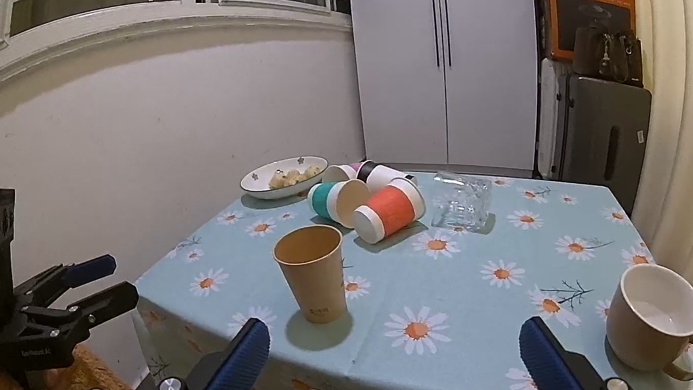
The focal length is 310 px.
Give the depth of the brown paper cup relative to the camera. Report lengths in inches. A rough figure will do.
11
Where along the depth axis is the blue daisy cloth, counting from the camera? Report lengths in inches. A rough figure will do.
13
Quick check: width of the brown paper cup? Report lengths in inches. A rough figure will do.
2
